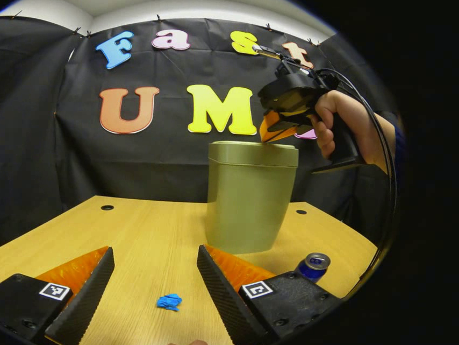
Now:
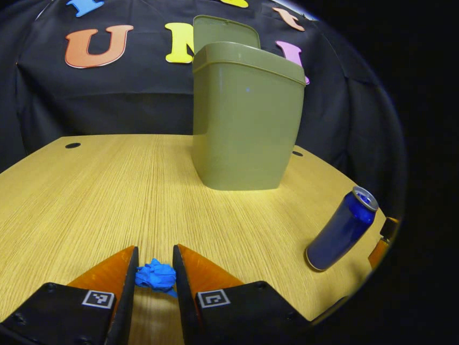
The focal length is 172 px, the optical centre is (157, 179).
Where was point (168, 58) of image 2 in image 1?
[190, 128]
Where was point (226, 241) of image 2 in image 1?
hidden
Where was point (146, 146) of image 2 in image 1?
[169, 213]
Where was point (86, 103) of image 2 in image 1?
[118, 167]
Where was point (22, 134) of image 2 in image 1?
[59, 186]
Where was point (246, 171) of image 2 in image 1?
[243, 241]
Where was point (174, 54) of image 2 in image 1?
[195, 123]
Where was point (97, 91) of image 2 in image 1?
[128, 158]
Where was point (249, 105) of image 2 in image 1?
[246, 194]
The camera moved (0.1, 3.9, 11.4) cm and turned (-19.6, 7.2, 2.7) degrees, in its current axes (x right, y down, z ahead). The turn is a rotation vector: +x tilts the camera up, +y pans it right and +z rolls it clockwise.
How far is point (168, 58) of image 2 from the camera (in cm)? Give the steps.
Same point in image 1: (190, 128)
Lens distortion: too large to triangulate
Estimated depth ≈ 52.2 cm
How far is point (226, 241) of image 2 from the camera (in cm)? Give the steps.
Same point in image 1: hidden, so can't triangulate
Estimated depth ≈ 18.4 cm
